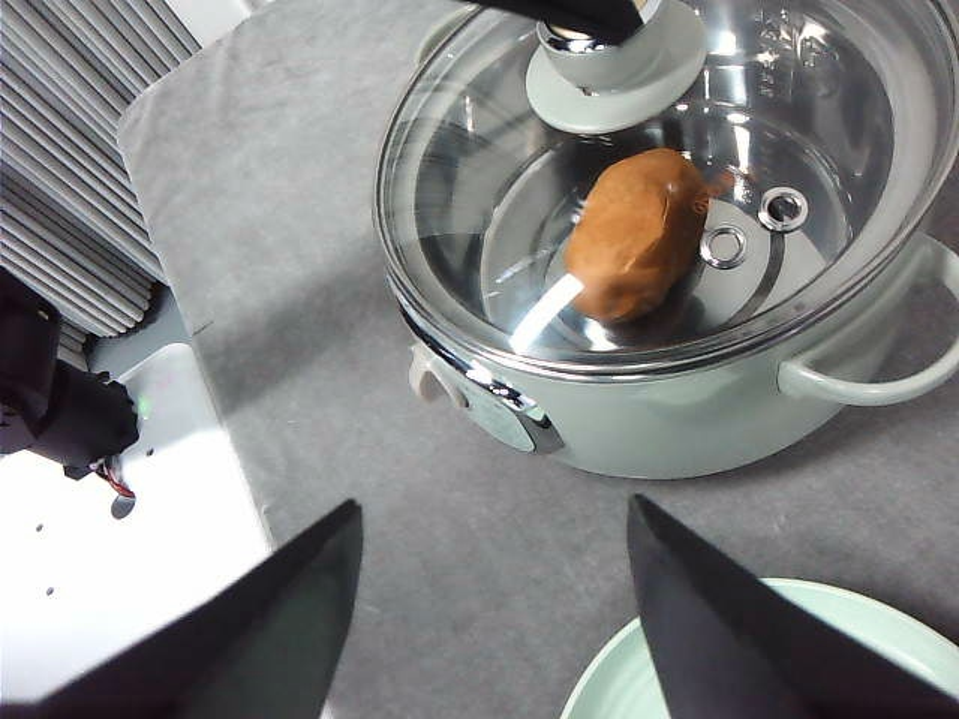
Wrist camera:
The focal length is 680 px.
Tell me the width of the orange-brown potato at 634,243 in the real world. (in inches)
Best guess: 2.4 inches.

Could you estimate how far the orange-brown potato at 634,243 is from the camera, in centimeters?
Approximately 30.7 centimeters.

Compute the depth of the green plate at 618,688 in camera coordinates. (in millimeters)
Roughly 309 millimeters from the viewpoint.

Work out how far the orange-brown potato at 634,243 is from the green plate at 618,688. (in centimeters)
It comes to 20.2 centimeters.

